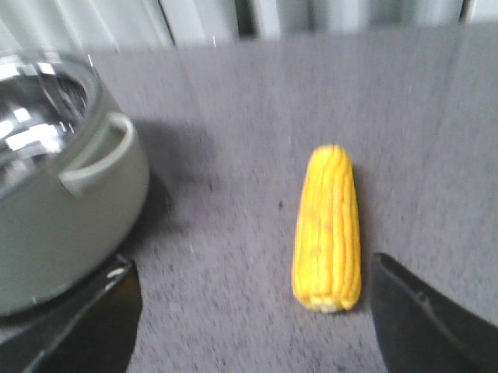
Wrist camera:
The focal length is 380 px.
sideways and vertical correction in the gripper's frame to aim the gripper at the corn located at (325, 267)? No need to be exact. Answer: 0.05 meters right, 0.09 meters down
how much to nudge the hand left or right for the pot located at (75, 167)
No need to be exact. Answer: 0.13 meters left
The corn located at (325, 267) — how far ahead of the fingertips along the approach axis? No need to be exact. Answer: 0.14 meters
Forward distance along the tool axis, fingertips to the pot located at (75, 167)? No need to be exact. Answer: 0.17 meters
